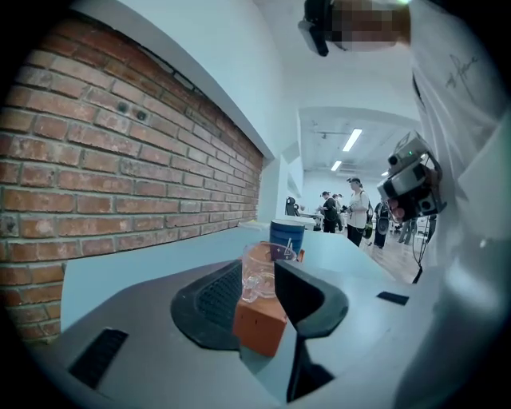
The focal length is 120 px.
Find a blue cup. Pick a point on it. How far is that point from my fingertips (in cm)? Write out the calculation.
Where the fingertips would meet: pixel (266, 259), depth ≈ 11.0 cm
Blue cup: pixel (286, 233), depth ≈ 22.5 cm
Forward = object depth − fingertip depth = 22.5 − 11.0 = 11.5 cm
Right of the fingertips ≈ 4.6 cm
Down from the fingertips ≈ 0.4 cm
Distance = √(forward² + right² + down²) = √(11.5² + 4.6² + 0.4²) = 12.4 cm
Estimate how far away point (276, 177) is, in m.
1.147
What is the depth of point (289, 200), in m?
2.642
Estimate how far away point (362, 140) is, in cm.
263.1
